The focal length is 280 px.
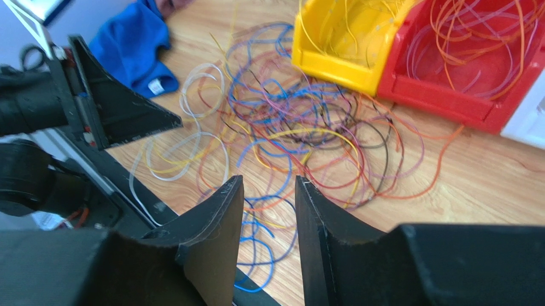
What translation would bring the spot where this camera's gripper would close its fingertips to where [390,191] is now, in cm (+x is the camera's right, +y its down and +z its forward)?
(13.3, 2.6, 14.9)

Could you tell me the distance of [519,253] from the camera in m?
0.03

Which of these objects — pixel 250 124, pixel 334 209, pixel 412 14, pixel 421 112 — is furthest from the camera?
pixel 250 124

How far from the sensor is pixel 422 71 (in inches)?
12.95

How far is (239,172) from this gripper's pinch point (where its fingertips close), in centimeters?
22.9

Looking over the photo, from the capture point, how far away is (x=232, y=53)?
18.56 inches

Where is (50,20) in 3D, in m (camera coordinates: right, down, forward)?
(-0.213, -0.128, 0.265)

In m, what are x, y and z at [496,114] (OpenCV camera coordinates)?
(0.210, -0.035, 0.251)

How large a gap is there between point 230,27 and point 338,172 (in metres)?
0.34

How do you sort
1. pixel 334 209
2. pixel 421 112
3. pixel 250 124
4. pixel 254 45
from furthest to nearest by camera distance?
pixel 254 45 → pixel 250 124 → pixel 421 112 → pixel 334 209

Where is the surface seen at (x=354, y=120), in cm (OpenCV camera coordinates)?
(10.5, -3.9, 34.0)

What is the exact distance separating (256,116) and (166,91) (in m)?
0.19

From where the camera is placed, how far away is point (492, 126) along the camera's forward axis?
0.26 m

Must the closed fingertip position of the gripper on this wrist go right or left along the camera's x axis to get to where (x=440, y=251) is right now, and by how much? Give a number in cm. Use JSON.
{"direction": "right", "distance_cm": 2.1}

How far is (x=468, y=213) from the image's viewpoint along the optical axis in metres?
0.27

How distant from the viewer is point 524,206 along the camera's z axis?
9.93 inches

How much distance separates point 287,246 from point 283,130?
0.15 metres

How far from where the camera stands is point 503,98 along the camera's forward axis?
0.25 m

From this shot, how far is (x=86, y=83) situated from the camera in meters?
0.24

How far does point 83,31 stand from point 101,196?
41.3cm

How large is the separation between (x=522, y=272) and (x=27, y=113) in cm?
33.6

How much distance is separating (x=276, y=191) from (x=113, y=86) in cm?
21.1

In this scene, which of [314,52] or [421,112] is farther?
[314,52]

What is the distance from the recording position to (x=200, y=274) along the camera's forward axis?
0.07 meters

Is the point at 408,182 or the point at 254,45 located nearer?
the point at 408,182

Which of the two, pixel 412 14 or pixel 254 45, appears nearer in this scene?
pixel 412 14

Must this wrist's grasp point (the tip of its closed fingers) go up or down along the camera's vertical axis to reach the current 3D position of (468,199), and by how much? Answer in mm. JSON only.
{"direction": "down", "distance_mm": 31}
